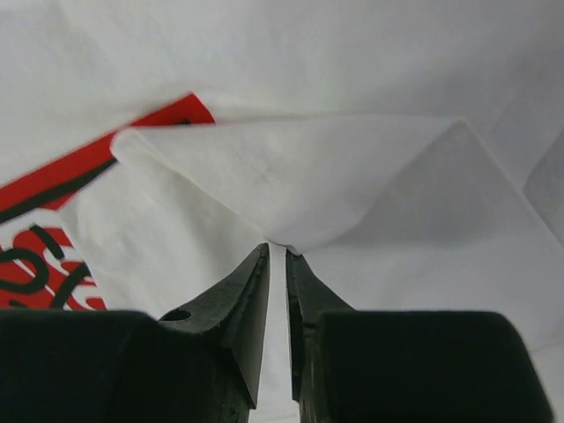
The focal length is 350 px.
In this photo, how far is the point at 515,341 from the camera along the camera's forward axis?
0.106ft

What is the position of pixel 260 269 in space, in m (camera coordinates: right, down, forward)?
(-0.010, 0.021, 0.121)

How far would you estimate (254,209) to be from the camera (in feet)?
0.489

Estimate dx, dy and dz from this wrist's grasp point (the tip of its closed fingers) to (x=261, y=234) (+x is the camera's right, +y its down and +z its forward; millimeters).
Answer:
(-7, -7, 9)

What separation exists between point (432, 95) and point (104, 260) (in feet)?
0.565

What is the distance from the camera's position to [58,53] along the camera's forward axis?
0.470 feet

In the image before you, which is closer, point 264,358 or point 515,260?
point 515,260

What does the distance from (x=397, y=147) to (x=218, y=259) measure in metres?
0.092

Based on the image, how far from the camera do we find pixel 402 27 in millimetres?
127

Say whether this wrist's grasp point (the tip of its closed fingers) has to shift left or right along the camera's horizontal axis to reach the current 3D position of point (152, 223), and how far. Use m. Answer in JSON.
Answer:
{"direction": "left", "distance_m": 0.061}

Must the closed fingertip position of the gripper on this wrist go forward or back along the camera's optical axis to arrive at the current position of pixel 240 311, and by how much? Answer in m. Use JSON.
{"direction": "back", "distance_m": 0.069}

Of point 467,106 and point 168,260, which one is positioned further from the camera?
point 168,260

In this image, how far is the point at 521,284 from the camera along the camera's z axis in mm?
158

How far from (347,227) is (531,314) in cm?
9.8

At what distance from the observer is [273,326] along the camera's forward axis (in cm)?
18.1

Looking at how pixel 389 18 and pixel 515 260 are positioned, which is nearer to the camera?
pixel 389 18

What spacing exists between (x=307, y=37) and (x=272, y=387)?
0.180 m

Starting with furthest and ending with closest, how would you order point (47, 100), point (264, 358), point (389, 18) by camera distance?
point (264, 358) → point (47, 100) → point (389, 18)

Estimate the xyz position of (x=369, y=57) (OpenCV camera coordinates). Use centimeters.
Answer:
(3.1, -5.8, 13.1)

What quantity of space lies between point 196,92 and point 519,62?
0.125 meters

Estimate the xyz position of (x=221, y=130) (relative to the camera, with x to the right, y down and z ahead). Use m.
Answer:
(-0.027, -0.032, 0.140)

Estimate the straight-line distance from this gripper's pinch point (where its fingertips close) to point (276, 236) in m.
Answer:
0.009

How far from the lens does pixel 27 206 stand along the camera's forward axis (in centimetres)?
17.1

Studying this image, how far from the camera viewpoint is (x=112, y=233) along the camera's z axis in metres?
0.172

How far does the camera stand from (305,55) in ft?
0.439

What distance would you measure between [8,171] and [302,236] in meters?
0.145

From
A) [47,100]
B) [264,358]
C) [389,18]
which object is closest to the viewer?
[389,18]
